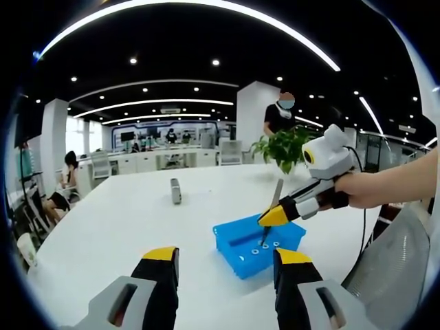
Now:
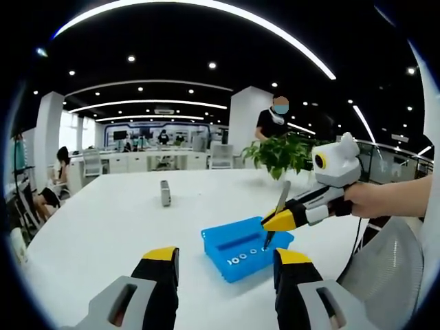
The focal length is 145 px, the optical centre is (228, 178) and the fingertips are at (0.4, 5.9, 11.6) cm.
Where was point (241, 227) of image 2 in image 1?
[252, 222]
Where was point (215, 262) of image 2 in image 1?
[227, 259]
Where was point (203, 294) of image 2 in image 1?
[214, 291]
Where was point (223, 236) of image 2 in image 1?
[234, 231]
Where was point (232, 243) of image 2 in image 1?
[243, 238]
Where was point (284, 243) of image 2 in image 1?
[295, 237]
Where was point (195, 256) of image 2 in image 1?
[207, 252]
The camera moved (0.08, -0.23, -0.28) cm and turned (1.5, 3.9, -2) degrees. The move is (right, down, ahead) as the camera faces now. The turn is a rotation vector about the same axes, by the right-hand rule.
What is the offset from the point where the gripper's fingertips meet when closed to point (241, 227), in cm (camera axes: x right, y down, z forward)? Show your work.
Match in image 1: (252, 222)
Lens distortion: small
With the camera's turn undone = (252, 222) rotated by (-1.5, -3.9, 2) degrees = (241, 226)
Parallax in y = 226 − 227 = -1 px, too small to triangulate
Estimated depth ≈ 33.4 cm
Right of the camera ≈ 3.2 cm
Down from the camera ≈ 11.6 cm
From the fingertips = (right, down, depth) − fingertips = (3.2, 11.6, 33.4) − (0.4, 5.9, 11.6) = (2.8, 5.7, 21.8) cm
Is that point where the fingertips would close? no
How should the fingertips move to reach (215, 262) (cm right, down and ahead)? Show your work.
Match in image 1: (227, 259)
Lens distortion: too large to triangulate
Estimated depth ≈ 24.0 cm
Right of the camera ≈ -2.4 cm
Down from the camera ≈ 15.8 cm
From the fingertips = (right, down, depth) − fingertips = (-2.4, 15.8, 24.0) − (0.4, 5.9, 11.6) = (-2.8, 9.9, 12.4) cm
Is that point where the fingertips would close? no
